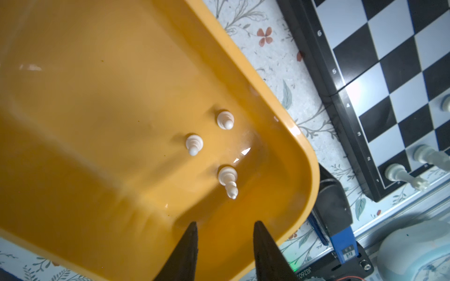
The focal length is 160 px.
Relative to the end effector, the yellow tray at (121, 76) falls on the left.
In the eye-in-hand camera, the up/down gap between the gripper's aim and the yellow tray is 0.074 m up.
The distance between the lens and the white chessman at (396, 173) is 0.162 m.
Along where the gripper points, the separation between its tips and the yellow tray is 0.077 m.
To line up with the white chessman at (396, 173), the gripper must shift right.
